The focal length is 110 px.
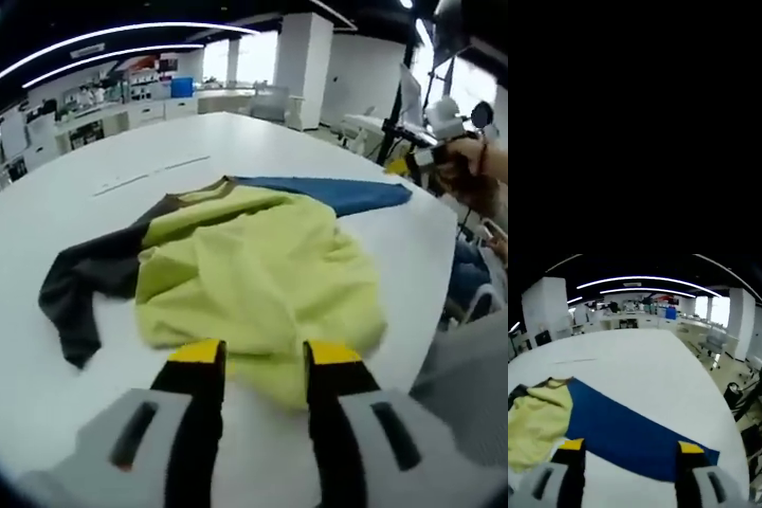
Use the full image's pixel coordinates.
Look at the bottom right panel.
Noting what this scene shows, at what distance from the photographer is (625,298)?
181.34 inches

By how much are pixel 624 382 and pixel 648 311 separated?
5.529 meters

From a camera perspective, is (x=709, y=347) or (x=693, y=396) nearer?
(x=693, y=396)

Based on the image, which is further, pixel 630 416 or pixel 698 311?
pixel 698 311

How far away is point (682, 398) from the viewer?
26.0 centimetres

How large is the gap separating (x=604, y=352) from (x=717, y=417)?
508 millimetres

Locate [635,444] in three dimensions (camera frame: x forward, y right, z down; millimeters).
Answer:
(176, 3, 112)

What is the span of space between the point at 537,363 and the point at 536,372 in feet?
0.505

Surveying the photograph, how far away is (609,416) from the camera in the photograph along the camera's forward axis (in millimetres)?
225

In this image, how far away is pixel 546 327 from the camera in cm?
181.3

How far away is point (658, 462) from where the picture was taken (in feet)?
0.479

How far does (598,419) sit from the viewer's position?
0.219 meters

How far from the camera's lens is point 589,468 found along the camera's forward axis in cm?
13.6

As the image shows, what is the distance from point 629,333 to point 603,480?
834mm

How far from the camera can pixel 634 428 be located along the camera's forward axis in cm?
20.3

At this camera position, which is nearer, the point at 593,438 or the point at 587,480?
the point at 587,480

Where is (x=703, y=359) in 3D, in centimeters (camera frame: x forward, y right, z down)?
(216.8, 156.2, -51.6)

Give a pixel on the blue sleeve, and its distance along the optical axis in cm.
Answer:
(624,431), 19.7 cm
